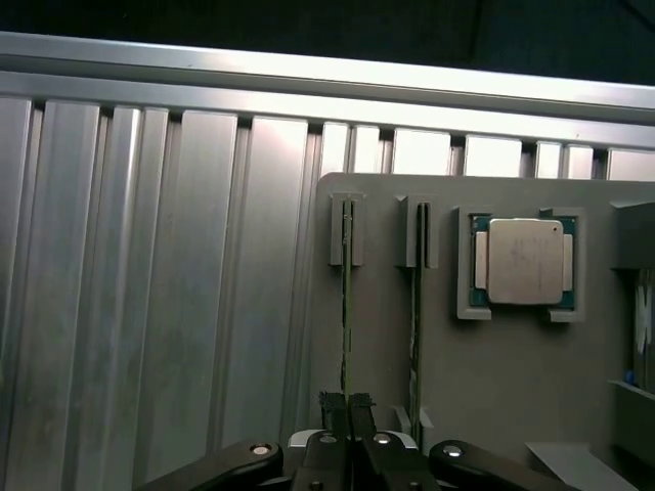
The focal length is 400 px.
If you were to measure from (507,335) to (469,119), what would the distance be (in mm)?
120

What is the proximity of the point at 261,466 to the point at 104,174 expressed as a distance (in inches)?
7.90

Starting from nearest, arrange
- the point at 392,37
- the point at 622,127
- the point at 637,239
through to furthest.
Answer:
the point at 637,239
the point at 622,127
the point at 392,37

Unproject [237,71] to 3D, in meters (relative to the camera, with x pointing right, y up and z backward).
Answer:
(-0.050, 0.101, -0.226)

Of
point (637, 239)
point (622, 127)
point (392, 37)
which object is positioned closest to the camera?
point (637, 239)

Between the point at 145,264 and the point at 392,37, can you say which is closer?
the point at 145,264

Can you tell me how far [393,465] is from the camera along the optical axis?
0.085 meters

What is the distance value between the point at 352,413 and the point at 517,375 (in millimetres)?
134

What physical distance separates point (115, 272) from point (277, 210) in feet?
0.321

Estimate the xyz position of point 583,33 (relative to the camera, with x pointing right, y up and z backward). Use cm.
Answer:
(71.9, 60.7, -111.3)

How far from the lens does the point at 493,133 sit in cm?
22.4

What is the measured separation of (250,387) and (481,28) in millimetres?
1220

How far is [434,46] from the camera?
1102mm

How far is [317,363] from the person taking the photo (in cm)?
21.5

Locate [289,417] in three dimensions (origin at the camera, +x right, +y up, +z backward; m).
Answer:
(-0.021, -0.092, -0.220)

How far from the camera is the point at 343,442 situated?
99mm

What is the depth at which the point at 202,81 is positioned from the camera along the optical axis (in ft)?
0.751

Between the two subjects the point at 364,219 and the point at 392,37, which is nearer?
the point at 364,219

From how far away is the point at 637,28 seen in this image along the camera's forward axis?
44.03 inches

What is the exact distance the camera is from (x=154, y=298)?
0.224m

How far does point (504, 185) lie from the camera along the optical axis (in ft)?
0.708

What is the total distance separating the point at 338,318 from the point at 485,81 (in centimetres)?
15.6

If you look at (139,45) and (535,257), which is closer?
(535,257)
